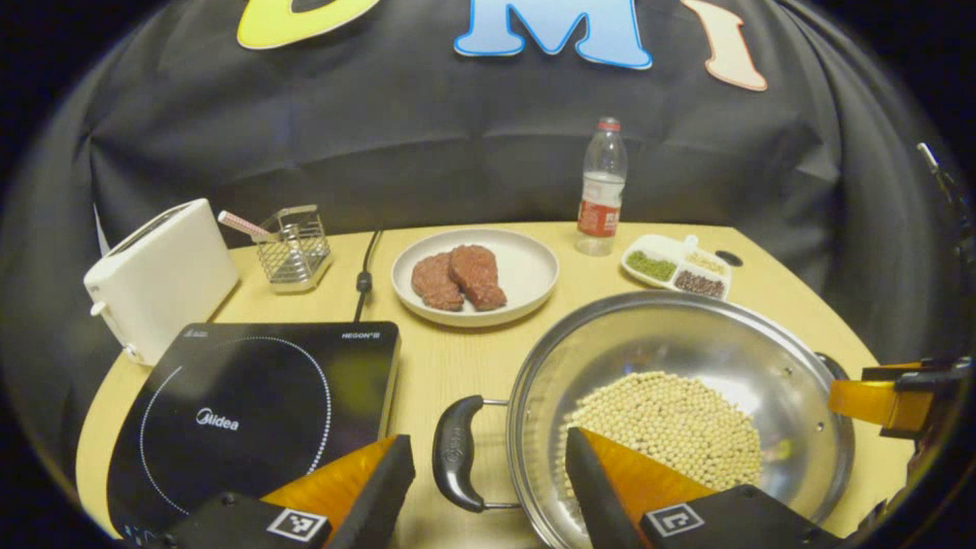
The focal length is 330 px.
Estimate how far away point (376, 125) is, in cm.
45.0
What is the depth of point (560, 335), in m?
0.219
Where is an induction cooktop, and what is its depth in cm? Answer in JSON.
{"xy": [255, 411], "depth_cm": 18.2}
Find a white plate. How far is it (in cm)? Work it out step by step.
Location: (523, 277)
Edge pixels: (391, 278), (558, 278)
Span in pixels = 558 - 391 = 167 px
Physical span: about 20.1 cm
Depth = focal length * physical span / span in pixels = 330 * 20.1 / 167 = 39.7 cm
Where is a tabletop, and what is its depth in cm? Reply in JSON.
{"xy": [461, 375], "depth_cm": 28.8}
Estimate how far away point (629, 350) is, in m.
0.255
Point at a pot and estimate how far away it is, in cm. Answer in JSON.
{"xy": [729, 354], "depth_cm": 23.1}
